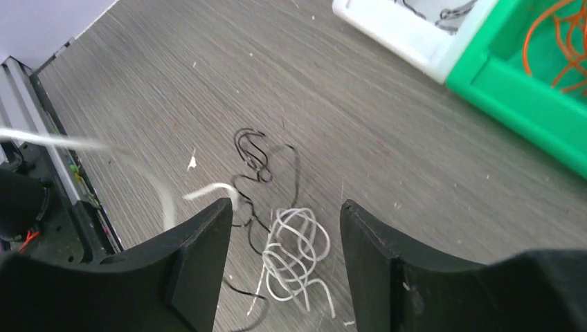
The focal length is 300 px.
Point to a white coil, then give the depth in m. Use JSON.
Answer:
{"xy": [293, 256], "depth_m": 0.222}

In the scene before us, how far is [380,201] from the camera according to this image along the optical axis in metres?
0.22

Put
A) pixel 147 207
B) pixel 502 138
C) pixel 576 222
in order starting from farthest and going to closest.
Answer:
pixel 147 207 > pixel 502 138 > pixel 576 222

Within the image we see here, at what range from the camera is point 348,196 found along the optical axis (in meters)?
0.23

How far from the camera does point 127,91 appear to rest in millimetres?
352

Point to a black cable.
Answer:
(263,167)

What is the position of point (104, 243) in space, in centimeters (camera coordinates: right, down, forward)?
(-17.6, 7.0, 28.3)

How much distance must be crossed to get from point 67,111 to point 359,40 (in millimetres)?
363

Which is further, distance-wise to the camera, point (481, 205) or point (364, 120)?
point (364, 120)

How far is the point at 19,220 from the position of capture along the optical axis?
0.28 m

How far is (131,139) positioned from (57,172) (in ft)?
0.33

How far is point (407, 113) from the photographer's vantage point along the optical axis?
0.774 feet

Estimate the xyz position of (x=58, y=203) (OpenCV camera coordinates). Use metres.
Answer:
(-0.239, 0.035, 0.306)

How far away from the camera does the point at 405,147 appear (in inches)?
8.91

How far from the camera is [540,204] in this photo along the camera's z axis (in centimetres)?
18.7

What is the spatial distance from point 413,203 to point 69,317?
8.04 inches

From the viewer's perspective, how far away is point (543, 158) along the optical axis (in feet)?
0.64

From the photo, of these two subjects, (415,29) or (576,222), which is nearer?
(576,222)

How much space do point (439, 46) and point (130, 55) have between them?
356 mm
